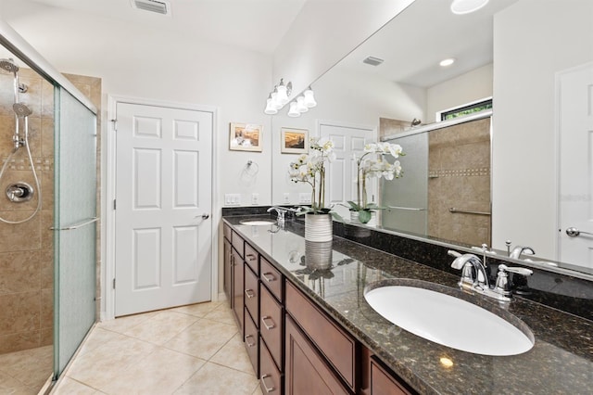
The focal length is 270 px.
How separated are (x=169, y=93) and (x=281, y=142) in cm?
118

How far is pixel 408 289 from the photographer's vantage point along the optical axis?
94cm

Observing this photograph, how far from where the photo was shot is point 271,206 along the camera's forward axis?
2.96m

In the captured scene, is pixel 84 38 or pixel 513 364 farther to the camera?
pixel 84 38

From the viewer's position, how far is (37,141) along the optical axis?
2.02m

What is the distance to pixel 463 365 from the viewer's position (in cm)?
51

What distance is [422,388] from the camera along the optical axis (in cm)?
46

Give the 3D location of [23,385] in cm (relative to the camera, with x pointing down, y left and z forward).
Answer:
(116, 169, 165)

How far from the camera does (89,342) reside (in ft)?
6.76

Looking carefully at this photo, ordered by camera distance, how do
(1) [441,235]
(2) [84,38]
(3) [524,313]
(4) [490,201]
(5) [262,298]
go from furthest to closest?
(2) [84,38] > (5) [262,298] > (1) [441,235] > (4) [490,201] > (3) [524,313]

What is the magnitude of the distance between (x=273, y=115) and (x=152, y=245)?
5.98ft

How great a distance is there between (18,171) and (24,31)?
3.82 ft

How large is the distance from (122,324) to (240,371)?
130 centimetres

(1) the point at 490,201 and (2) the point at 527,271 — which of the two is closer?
(2) the point at 527,271

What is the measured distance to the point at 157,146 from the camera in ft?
8.37

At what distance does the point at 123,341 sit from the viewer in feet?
6.82

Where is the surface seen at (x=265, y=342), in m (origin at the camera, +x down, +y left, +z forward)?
(0.76, 0.16, 1.40)

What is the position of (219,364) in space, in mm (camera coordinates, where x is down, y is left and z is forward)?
(1134, 525, 1807)

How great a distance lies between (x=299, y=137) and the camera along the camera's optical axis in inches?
97.7

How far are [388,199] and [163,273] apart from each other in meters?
2.26

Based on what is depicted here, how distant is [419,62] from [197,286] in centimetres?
266

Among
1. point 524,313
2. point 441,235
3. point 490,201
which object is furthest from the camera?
point 441,235

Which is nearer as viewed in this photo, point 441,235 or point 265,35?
point 441,235
